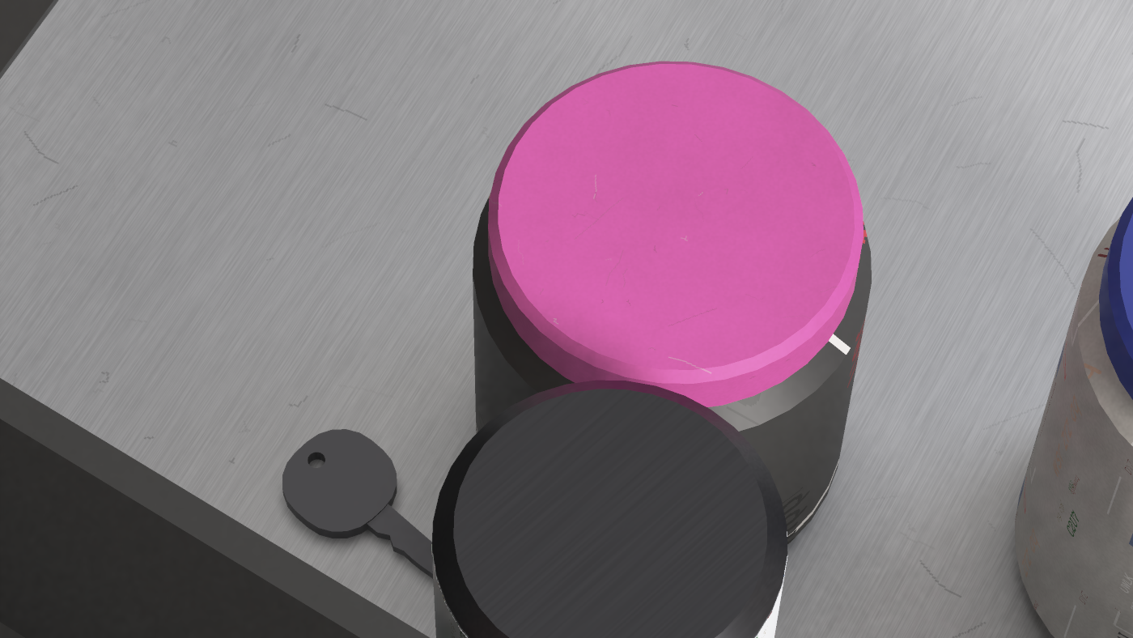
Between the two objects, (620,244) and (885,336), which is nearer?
(620,244)

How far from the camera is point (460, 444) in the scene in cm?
76.8

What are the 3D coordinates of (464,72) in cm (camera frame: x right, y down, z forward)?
(-2.5, -6.0, 81.7)

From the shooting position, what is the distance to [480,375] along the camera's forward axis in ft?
2.370

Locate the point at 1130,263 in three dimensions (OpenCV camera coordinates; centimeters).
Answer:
(10.9, -1.1, 65.2)

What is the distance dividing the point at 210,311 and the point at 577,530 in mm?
187

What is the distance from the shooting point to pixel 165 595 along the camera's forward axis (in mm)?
660

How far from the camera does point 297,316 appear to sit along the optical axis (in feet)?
2.571

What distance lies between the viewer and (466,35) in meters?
0.822

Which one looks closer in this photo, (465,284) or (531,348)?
(531,348)

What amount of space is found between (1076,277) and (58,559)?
254mm

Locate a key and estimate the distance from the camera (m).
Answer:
(351, 493), 0.757 m

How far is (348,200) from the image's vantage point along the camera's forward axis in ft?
2.622

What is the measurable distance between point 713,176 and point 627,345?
1.71 inches

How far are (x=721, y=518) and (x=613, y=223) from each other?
0.275 feet

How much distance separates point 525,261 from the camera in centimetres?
67.9

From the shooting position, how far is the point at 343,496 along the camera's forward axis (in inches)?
29.80

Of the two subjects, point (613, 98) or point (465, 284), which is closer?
point (613, 98)
